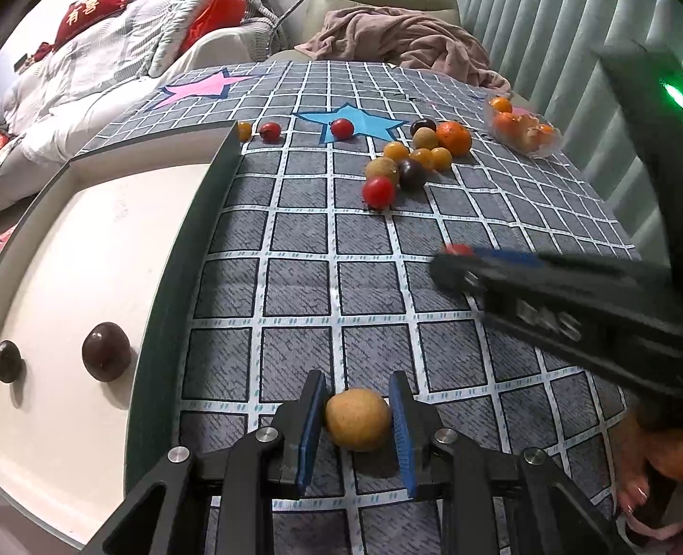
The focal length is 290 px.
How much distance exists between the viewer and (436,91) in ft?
1.454

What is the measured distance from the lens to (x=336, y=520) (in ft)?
0.284

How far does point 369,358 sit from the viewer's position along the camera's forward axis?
0.134 metres

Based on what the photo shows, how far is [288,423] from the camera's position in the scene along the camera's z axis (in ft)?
0.272

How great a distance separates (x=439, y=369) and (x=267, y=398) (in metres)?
0.083

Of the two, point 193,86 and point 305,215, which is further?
point 193,86

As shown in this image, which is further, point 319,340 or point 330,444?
point 319,340

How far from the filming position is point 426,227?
0.639 feet

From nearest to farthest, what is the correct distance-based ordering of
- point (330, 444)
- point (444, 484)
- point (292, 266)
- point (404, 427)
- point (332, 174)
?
point (444, 484) → point (404, 427) → point (330, 444) → point (292, 266) → point (332, 174)

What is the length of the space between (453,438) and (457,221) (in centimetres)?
16.9

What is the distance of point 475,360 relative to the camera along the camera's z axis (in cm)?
13.7

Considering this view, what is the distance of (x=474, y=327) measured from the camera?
5.85 inches

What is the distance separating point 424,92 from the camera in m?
0.425

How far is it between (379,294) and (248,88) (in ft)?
1.344

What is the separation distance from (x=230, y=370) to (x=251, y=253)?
0.070 meters

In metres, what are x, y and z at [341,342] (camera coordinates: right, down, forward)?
(0.000, 0.031, 0.138)

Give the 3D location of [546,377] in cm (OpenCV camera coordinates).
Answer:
(11.8, 5.5, 13.2)

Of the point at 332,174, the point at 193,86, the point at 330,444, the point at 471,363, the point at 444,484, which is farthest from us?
the point at 193,86

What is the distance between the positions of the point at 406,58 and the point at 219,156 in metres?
0.914

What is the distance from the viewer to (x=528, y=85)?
2.663ft

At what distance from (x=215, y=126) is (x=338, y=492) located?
270 millimetres

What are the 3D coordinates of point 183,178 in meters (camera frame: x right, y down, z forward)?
(-0.131, -0.084, 0.209)

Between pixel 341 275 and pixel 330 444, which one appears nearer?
pixel 330 444
